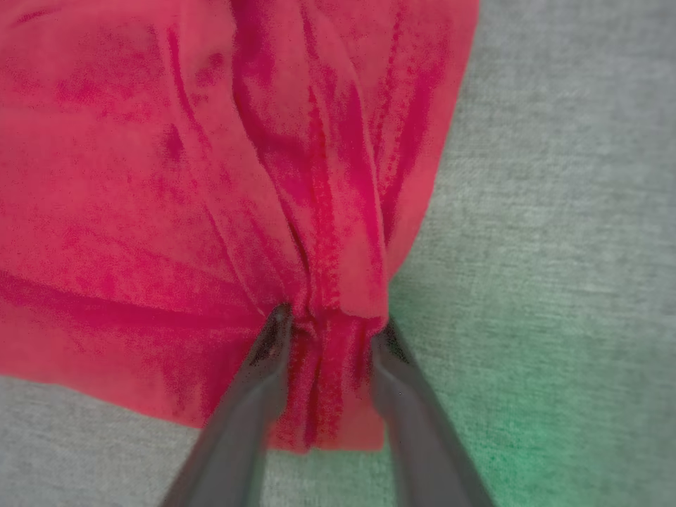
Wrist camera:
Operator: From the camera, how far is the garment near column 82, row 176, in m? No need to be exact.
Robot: 0.09 m
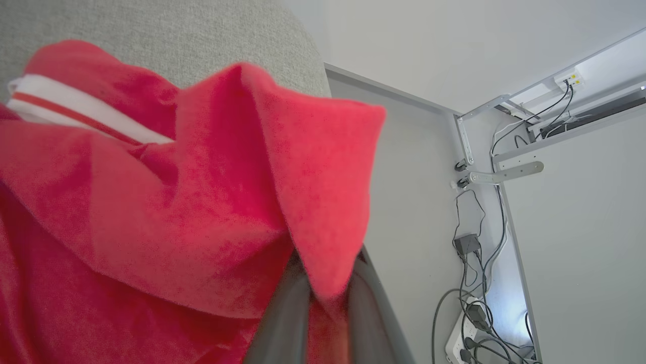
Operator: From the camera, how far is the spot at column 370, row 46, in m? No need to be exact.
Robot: 0.59 m
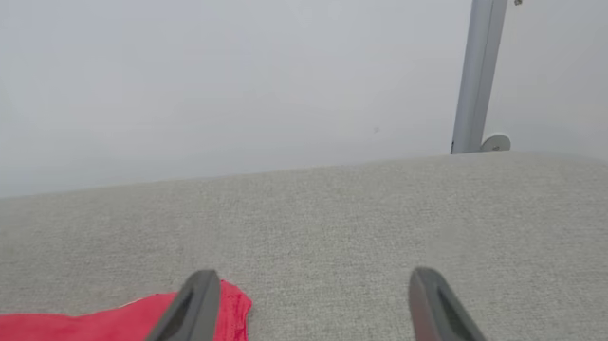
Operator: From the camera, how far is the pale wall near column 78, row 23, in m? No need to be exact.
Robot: 0.51 m
